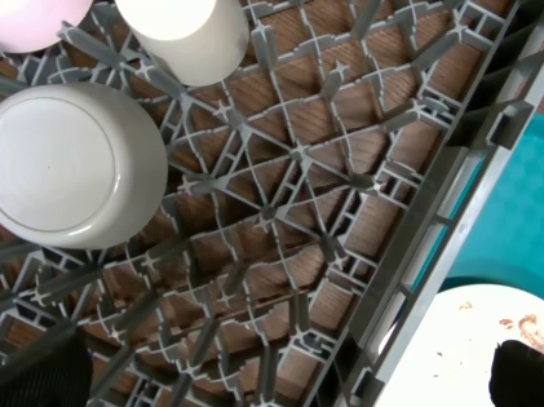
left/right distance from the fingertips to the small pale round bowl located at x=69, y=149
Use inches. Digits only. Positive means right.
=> -5.3
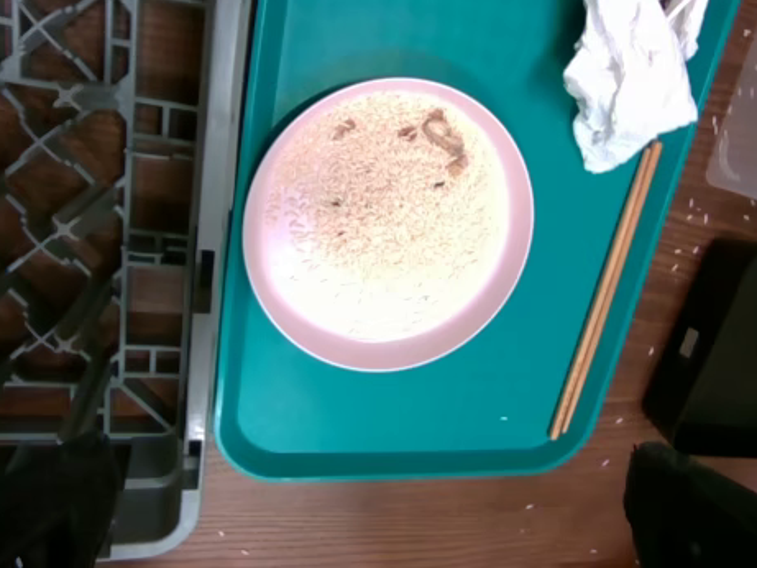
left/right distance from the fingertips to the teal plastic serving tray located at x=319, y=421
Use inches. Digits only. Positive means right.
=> -1.5
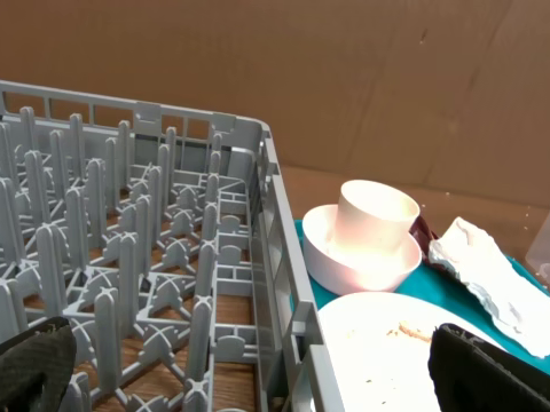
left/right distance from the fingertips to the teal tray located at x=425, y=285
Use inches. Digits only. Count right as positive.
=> 7.2
